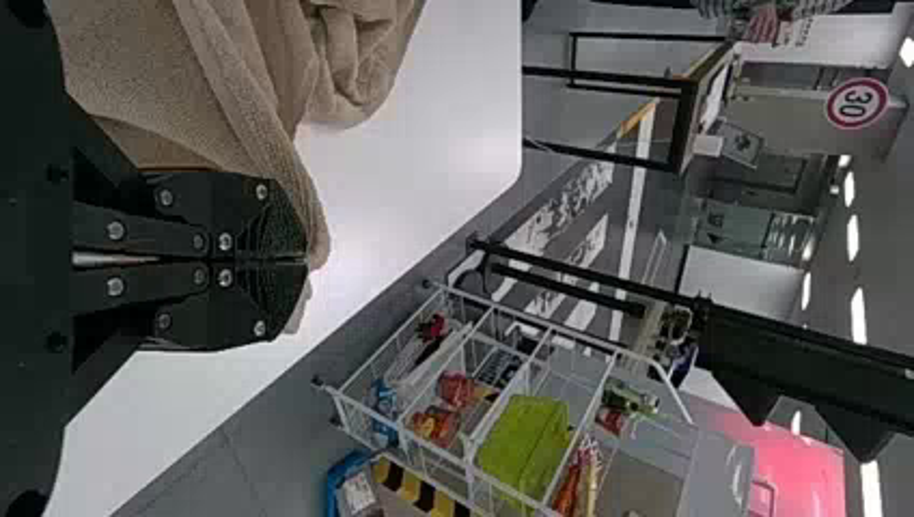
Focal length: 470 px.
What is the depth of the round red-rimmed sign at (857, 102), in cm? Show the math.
Real size: about 48.1 cm
Edge pixels: (857, 78), (857, 128)
Apparent size = 128 - 78 = 50 px
Depth = focal length * real size / apparent size = 470 * 48.1 / 50 = 452.1 cm
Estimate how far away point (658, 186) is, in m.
6.456
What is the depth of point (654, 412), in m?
1.762
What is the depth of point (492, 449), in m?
1.559
